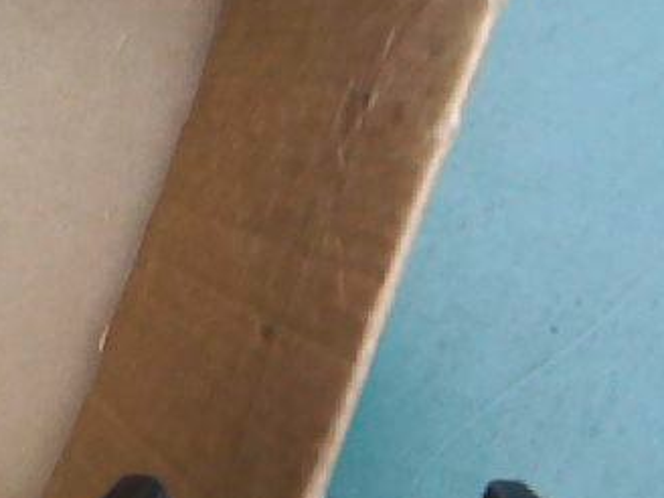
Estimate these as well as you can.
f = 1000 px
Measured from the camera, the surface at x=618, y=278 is 0.26 m away.
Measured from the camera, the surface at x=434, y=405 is 0.26 m away.
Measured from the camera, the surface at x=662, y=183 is 0.27 m away.
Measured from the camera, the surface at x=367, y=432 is 0.26 m away.
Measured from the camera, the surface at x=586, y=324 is 0.26 m away.
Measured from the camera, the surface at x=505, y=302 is 0.26 m away.
